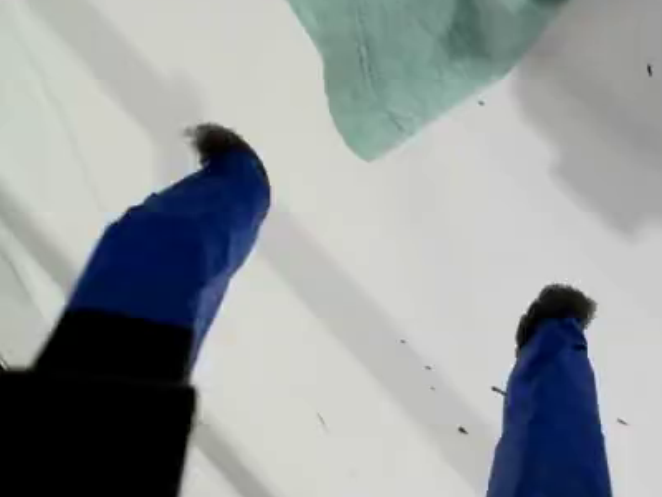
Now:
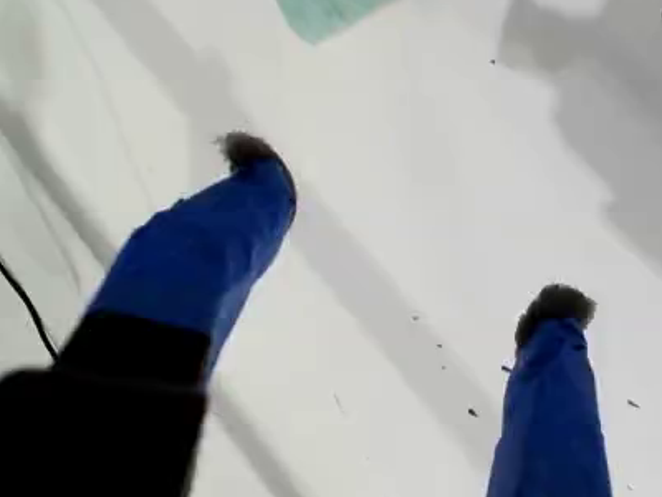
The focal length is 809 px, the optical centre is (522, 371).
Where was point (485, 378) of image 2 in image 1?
[475, 398]
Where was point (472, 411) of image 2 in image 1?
[462, 429]
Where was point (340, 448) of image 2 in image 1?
[327, 467]
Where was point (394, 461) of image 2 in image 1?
[383, 479]
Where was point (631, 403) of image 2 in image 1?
[621, 421]
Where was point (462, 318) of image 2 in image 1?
[451, 344]
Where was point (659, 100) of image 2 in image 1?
[641, 145]
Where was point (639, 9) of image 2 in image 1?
[621, 62]
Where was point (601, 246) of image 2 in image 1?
[587, 276]
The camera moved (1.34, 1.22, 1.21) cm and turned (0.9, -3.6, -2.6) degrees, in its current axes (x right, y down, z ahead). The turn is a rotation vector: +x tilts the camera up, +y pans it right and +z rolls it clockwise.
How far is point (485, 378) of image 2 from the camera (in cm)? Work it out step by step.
In image 1: (475, 398)
Lens distortion: small
Without the rotation = (475, 398) rotated by (-0.9, 3.6, 2.6) degrees = (524, 410)
Shift in x = 524 - 485 = 39 px
Pixels from centre = 524 - 522 = 2 px
Depth = (focal length * move right - pixels from centre * move ahead) / shift = (809 * 1.34 - 2 * 1.21) / 39 = (1084.06 - 2.42) / 39 = 1081.64 / 39 = 27.7 cm
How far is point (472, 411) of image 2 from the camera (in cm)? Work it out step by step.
In image 1: (462, 429)
Lens distortion: small
Without the rotation = (462, 429) rotated by (-0.9, 3.6, 2.6) degrees = (510, 440)
Shift in x = 510 - 472 = 38 px
Pixels from centre = 510 - 522 = -12 px
Depth = (focal length * move right - pixels from centre * move ahead) / shift = (809 * 1.34 - (-12) * 1.21) / 38 = (1084.06 - (-14.52)) / 38 = 1098.58 / 38 = 28.9 cm
